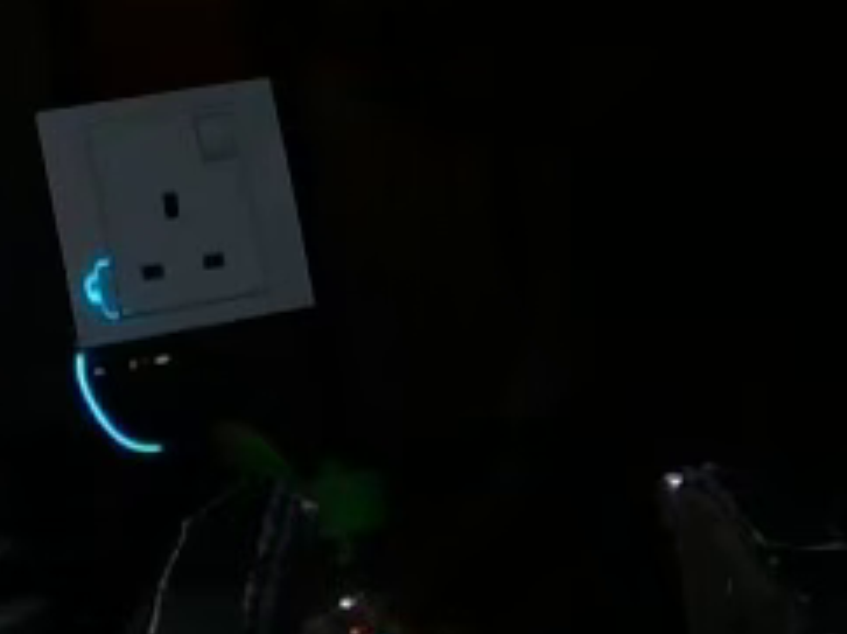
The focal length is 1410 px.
Prompt: How wide does the hand have to open to take the white wall socket?
Response: The width across the white wall socket works out to 8 centimetres.

Prompt: Depth reading at the white wall socket?
Response: The estimated depth of the white wall socket from the camera is 50 centimetres.

